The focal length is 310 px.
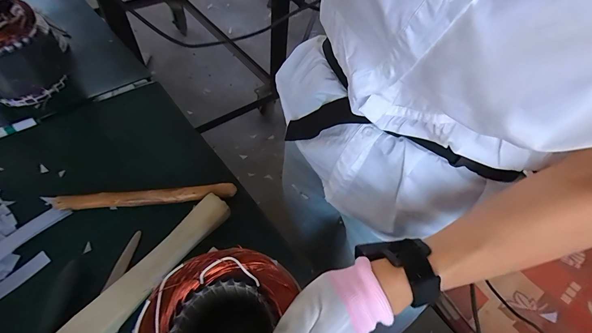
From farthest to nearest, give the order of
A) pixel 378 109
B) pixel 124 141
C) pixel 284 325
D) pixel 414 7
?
pixel 124 141 > pixel 378 109 > pixel 284 325 > pixel 414 7

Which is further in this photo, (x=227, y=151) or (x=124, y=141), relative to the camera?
(x=227, y=151)

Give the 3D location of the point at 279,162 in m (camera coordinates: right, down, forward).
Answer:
(-0.074, -0.018, 1.442)

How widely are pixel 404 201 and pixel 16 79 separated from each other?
59.9 centimetres

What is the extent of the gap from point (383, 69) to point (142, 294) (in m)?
0.356

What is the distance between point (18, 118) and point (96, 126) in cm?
10.8

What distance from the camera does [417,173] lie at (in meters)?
0.308

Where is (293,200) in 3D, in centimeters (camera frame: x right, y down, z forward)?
(-0.4, 6.0, 55.4)

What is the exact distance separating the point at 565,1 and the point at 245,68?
1581 mm

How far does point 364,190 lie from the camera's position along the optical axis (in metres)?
0.384

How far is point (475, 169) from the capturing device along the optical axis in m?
0.303

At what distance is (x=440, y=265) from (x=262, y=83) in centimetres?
147.1

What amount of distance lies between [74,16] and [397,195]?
717 millimetres

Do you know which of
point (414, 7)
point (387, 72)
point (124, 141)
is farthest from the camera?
point (124, 141)

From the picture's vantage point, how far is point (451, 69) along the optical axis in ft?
0.639

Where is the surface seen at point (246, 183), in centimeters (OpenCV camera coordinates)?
(-21.6, 7.5, 135.3)

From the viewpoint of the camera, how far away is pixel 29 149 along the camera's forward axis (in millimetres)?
504

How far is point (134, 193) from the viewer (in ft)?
1.459

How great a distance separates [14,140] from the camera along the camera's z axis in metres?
0.484

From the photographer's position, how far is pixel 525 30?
0.156 metres

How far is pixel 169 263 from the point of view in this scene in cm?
38.9

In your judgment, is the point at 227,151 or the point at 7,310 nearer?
the point at 7,310

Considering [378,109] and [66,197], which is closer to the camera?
[378,109]
